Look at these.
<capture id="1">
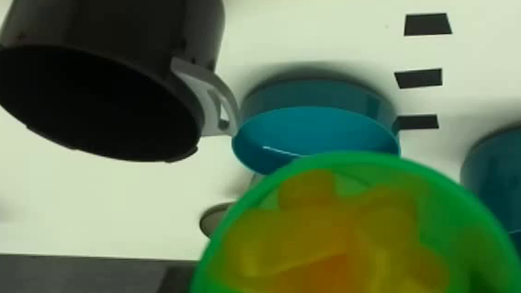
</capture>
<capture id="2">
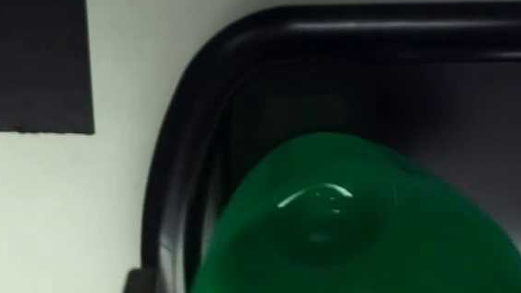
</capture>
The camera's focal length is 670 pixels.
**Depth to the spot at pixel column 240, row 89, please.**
20.0 centimetres

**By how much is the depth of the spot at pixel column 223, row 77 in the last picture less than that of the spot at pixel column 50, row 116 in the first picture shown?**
17.9 centimetres

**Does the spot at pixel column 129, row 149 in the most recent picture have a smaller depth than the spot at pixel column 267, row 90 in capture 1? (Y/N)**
Y

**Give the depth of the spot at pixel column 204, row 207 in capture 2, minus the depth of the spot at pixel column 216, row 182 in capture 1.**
-37.3 centimetres

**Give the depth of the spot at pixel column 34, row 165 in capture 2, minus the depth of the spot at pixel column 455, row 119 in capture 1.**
-25.2 centimetres

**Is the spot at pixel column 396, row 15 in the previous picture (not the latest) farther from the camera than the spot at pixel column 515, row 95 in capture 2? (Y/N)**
Y

